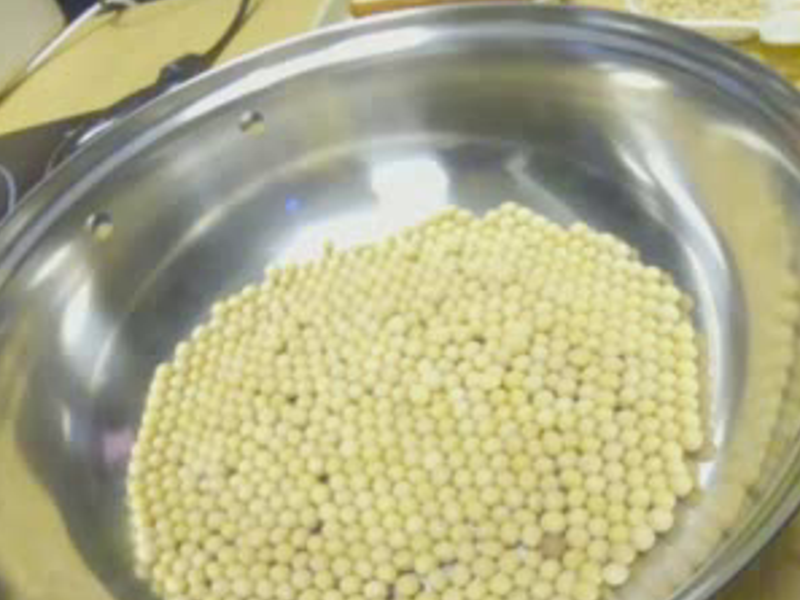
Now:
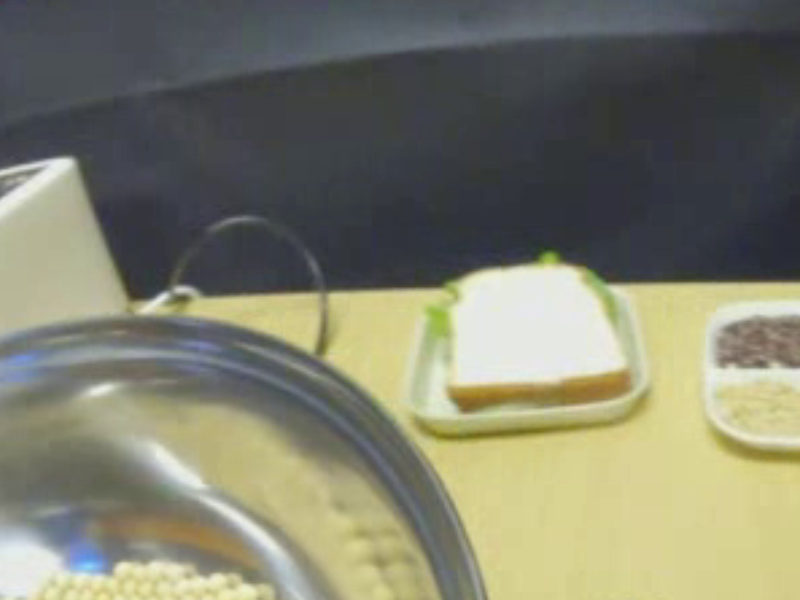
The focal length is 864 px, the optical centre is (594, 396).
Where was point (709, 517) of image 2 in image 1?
hidden
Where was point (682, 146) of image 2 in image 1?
out of view
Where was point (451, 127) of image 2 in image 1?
out of view
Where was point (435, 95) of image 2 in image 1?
out of view
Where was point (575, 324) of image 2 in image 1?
out of view
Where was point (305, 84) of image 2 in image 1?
out of view
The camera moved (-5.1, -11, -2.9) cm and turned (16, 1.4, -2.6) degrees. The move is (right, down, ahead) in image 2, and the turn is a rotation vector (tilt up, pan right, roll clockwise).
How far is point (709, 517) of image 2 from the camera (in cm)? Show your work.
In image 1: hidden, so can't triangulate
Estimated depth ≈ 44.0 cm
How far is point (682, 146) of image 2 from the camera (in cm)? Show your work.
In image 1: out of view, so can't triangulate
Estimated depth ≈ 72.3 cm
